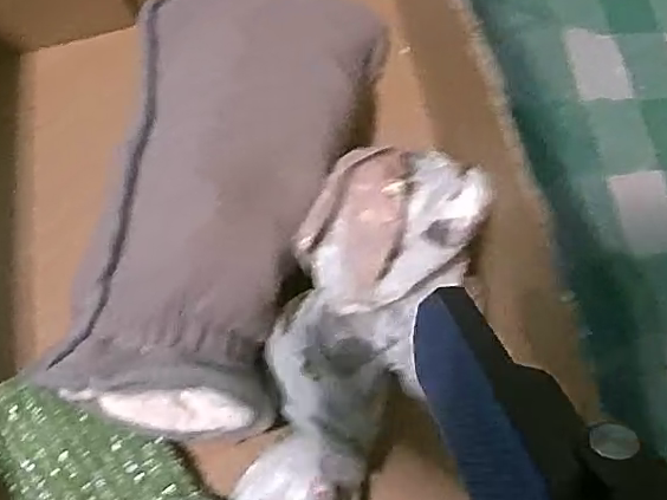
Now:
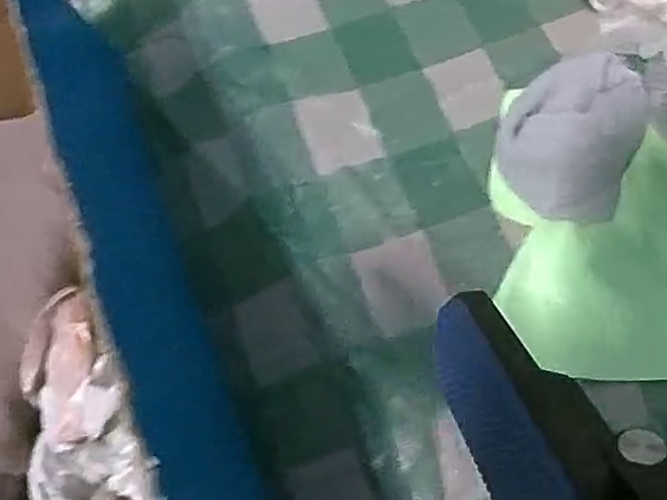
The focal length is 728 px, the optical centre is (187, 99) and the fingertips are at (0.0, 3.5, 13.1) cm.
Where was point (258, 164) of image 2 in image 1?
[528, 77]
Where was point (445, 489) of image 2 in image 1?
out of view
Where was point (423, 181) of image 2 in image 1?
[662, 129]
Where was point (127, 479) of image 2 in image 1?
[405, 351]
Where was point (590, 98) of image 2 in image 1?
out of view
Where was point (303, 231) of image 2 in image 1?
[569, 145]
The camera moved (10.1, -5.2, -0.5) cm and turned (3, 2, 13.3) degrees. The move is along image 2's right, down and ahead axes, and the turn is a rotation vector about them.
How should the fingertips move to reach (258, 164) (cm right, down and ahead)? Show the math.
In image 1: (528, 77)
Lens distortion: too large to triangulate
Estimated depth ≈ 29.2 cm
Right of the camera = (x − centre x) × depth / focal length = (258 − 187) × 29.2 / 728 = 2.8 cm
Down from the camera = (y − centre y) × depth / focal length = (164 − 99) × 29.2 / 728 = 2.6 cm
From the fingertips = (right, down, depth) − fingertips = (2.8, 2.6, 29.2) − (0.0, 3.5, 13.1) = (2.8, -0.9, 16.1) cm
If I closed now, would that point be between the fingertips? no
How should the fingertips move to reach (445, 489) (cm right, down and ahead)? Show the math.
In image 1: out of view, so can't triangulate
Estimated depth ≈ 20.7 cm
Right of the camera ≈ 8.6 cm
Down from the camera ≈ 13.1 cm
From the fingertips = (right, down, depth) − fingertips = (8.6, 13.1, 20.7) − (0.0, 3.5, 13.1) = (8.6, 9.6, 7.6) cm
If I closed now, would that point be between the fingertips? no
